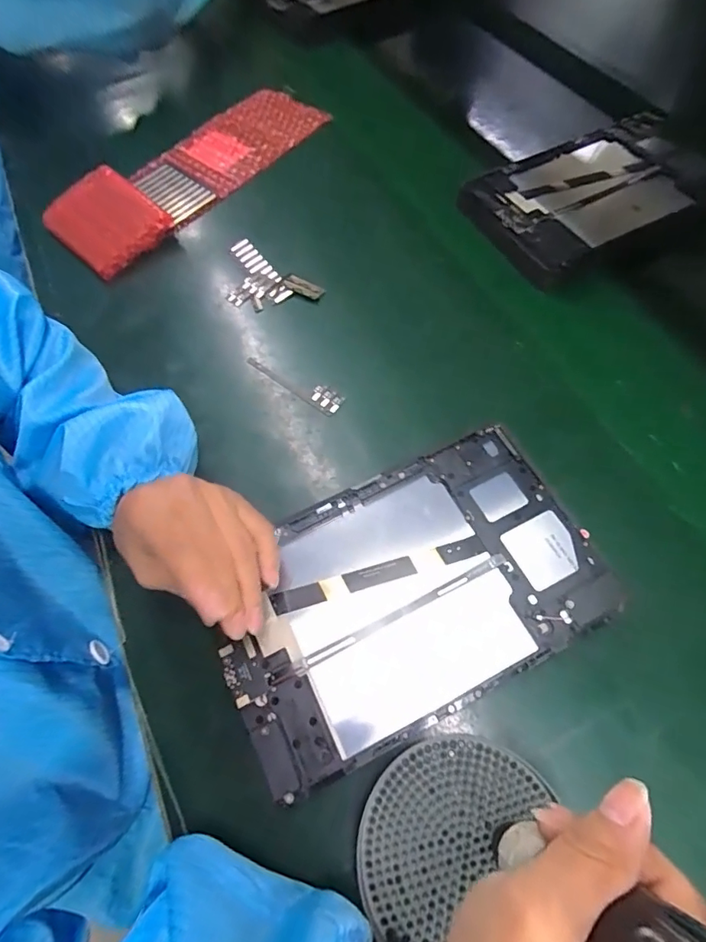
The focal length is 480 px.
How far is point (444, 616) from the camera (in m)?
0.302
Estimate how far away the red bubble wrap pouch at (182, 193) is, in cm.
55.7
